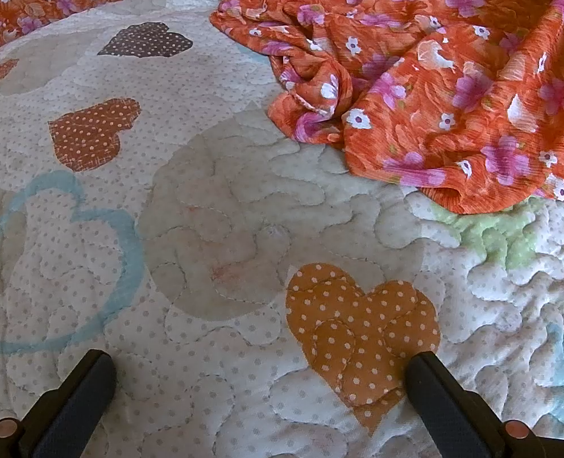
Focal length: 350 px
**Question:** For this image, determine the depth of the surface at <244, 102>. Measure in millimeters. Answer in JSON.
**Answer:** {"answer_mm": 192}

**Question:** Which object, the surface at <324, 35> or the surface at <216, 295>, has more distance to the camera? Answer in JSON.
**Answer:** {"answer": "surface at <324, 35>"}

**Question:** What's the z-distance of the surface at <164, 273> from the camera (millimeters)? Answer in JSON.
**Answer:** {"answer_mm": 122}

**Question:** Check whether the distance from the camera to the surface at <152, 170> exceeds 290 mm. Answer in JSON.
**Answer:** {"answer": false}

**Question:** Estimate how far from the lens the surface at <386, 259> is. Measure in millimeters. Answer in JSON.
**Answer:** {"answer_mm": 131}

